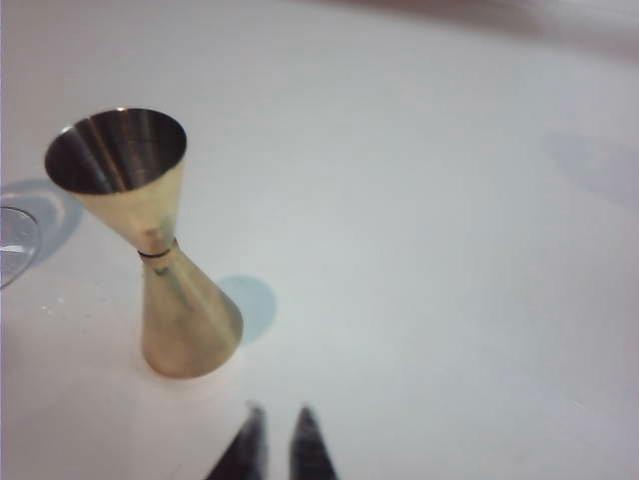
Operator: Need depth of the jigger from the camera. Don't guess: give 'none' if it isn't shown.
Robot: The camera is 175 millimetres from the jigger.
